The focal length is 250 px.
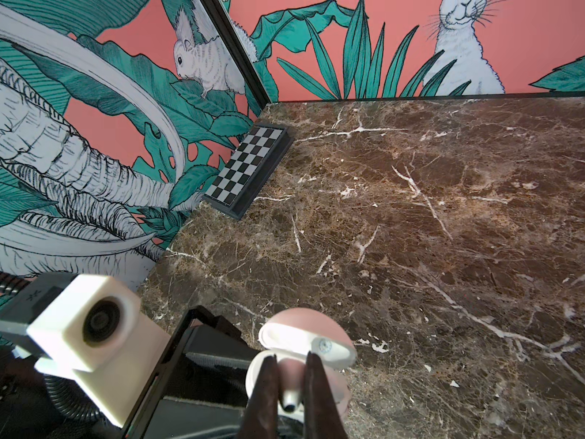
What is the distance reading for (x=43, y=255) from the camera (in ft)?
1.608

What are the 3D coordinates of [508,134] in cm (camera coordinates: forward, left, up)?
(40.9, -34.9, 12.8)

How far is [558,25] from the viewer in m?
0.381

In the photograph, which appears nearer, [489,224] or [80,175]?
[489,224]

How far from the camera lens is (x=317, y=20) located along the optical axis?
552mm

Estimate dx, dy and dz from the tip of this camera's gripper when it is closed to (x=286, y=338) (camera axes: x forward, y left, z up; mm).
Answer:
(23, 0, 0)

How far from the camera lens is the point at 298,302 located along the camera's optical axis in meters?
0.412

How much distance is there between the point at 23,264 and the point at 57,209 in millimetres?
115

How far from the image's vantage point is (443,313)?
0.321 meters

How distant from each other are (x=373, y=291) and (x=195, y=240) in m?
0.436

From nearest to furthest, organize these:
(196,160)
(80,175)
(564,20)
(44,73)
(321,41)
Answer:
1. (564,20)
2. (44,73)
3. (80,175)
4. (321,41)
5. (196,160)

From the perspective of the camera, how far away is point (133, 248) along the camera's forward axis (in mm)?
622

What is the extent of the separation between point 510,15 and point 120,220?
0.831 metres

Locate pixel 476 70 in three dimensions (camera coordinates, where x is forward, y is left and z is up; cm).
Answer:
(47.3, -34.2, 25.9)

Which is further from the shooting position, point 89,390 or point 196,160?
point 196,160

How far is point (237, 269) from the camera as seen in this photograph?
0.503 metres

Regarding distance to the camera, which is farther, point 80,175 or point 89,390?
point 80,175

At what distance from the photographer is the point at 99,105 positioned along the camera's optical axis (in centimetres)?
51.1

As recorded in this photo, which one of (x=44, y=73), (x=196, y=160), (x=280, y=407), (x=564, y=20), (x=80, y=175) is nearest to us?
(x=280, y=407)

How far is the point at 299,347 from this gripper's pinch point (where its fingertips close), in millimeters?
23

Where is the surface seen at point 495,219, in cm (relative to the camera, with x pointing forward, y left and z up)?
(35.3, -28.8, 0.0)

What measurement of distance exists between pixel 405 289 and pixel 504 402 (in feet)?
0.470

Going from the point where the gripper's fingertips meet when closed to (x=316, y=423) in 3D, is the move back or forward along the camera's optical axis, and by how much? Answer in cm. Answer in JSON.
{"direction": "back", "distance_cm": 3.3}

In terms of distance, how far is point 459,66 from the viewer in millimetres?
482

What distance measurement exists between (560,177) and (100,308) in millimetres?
524

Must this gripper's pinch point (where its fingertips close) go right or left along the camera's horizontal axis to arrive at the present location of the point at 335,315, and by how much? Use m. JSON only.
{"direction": "right", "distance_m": 0.068}

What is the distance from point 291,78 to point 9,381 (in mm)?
751
